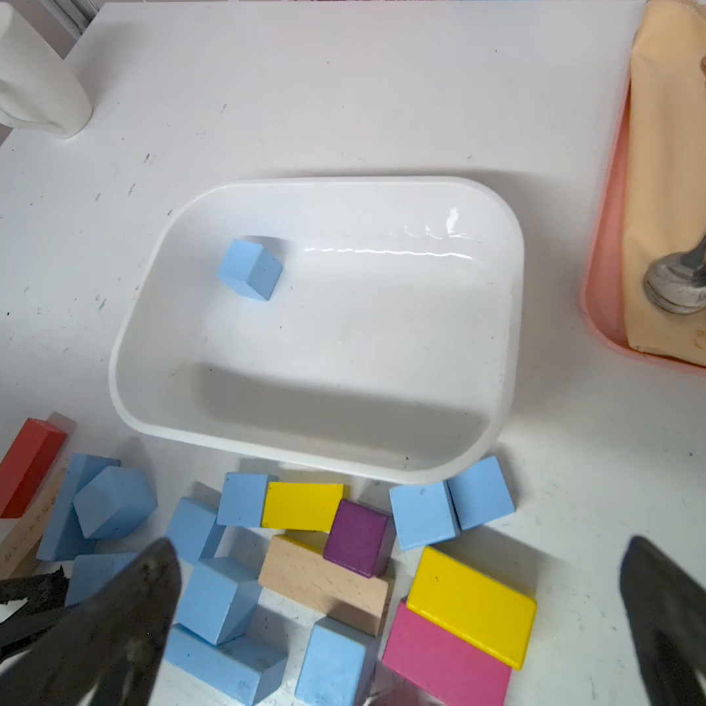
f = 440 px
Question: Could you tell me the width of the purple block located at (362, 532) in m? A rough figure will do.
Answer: About 0.03 m.

